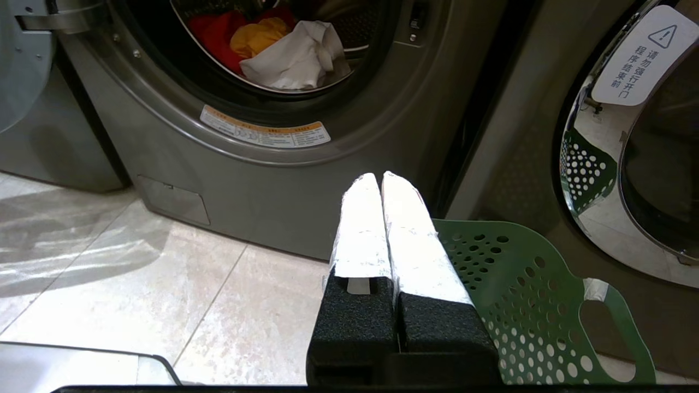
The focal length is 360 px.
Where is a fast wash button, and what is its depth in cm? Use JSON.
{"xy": [663, 34], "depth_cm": 33.7}
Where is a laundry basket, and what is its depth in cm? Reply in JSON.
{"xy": [527, 292], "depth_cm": 59.0}
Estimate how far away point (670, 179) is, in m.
0.44
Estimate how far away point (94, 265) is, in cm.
78.1
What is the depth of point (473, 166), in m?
0.55
